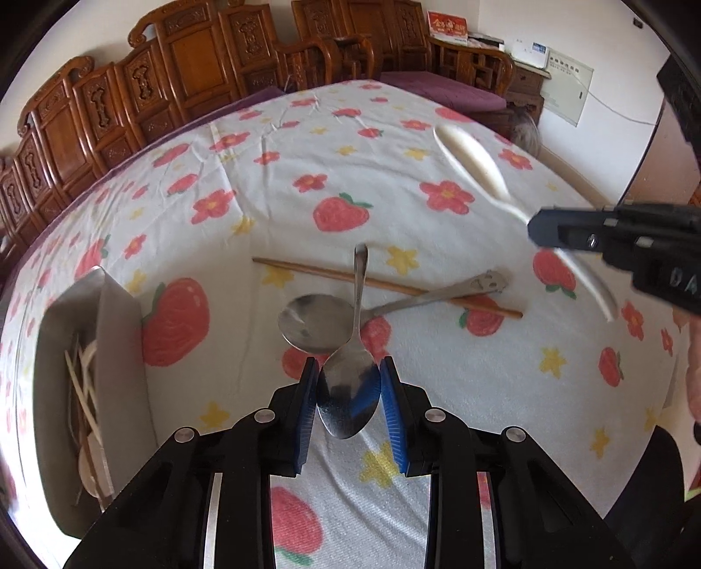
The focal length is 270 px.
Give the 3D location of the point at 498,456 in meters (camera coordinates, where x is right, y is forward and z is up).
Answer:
(0.044, 0.061, -0.047)

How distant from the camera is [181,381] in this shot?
0.507 ft

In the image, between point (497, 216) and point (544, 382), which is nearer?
point (544, 382)

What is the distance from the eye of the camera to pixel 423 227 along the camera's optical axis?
21.5cm

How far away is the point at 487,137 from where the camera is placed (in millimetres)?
320

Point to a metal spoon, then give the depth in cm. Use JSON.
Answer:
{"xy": [351, 377], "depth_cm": 11.6}

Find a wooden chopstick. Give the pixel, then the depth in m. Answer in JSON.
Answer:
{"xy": [386, 287], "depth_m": 0.186}

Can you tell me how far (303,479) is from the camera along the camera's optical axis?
0.123 meters

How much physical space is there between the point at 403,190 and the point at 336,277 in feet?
0.395

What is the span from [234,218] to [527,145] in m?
1.711

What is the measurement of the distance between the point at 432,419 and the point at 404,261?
138 millimetres

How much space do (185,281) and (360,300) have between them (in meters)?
0.151

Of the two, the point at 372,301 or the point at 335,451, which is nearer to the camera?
the point at 335,451

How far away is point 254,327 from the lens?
6.87 inches

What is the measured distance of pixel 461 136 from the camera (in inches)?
5.31

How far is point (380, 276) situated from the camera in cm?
19.1

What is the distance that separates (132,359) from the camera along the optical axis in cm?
14.7

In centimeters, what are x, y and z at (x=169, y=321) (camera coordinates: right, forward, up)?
(-14.4, 18.0, -1.9)

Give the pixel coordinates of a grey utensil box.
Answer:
[114, 350]

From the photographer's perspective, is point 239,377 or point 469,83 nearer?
point 239,377
